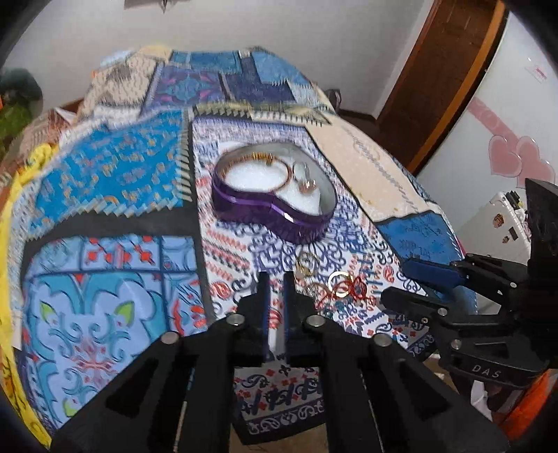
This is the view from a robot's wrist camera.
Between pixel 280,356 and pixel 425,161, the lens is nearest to pixel 280,356.
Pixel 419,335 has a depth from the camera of 118 millimetres.
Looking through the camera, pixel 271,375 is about 104 millimetres away.
